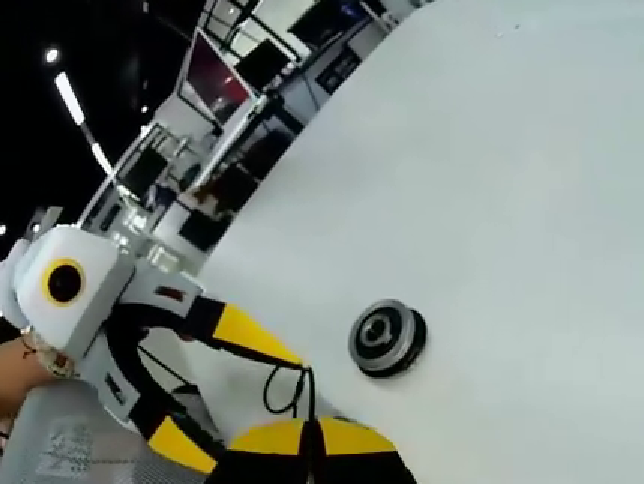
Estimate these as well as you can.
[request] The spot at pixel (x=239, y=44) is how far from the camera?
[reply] Approximately 3694 mm.
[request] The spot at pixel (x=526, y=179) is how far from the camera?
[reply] Approximately 171 mm.
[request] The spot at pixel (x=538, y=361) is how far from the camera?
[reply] Approximately 107 mm.
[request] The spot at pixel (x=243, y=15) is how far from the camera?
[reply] Approximately 3277 mm.
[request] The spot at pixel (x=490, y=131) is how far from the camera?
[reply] Approximately 224 mm.
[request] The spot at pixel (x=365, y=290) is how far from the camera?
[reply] Approximately 220 mm.
